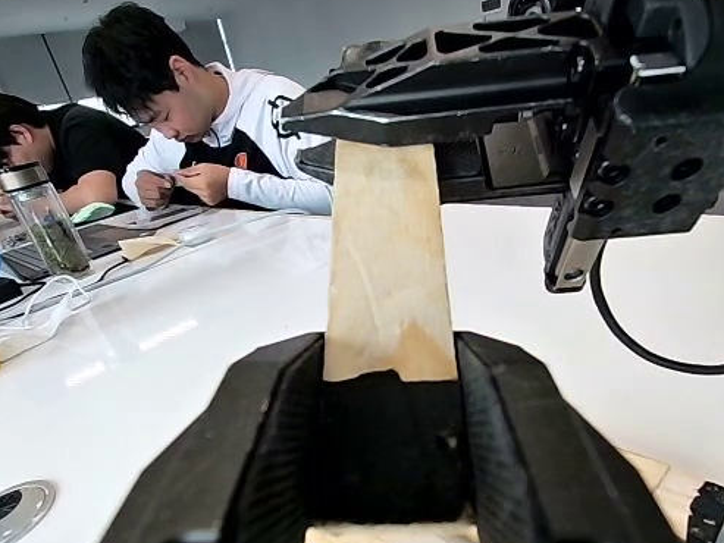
The spot at pixel (668,178) is how far from the camera?
a: 121 millimeters
b: 266 millimeters
a
The spot at pixel (131,229) is how far from the camera?
a: 1032 millimeters
b: 1998 millimeters
a
The spot at pixel (129,100) is how far from the camera?
a: 648 millimeters
b: 957 millimeters
b
The spot at pixel (3,511) is how far from the camera?
a: 139 millimeters
b: 71 millimeters
c: 272 millimeters
c
The spot at pixel (182,445) is how far from the camera?
a: 212 millimeters
b: 114 millimeters
c: 395 millimeters
d: 61 millimeters
d
